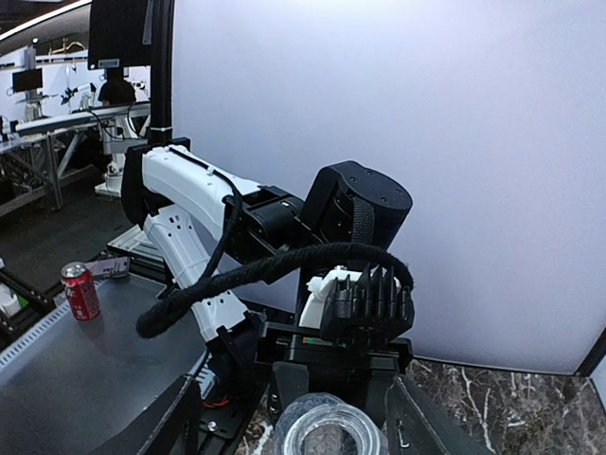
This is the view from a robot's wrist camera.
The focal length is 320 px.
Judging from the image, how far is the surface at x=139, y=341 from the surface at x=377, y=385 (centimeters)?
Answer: about 51.9 centimetres
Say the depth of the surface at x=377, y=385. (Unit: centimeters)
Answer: about 17.1 centimetres
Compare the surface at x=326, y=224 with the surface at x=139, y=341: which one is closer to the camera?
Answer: the surface at x=326, y=224
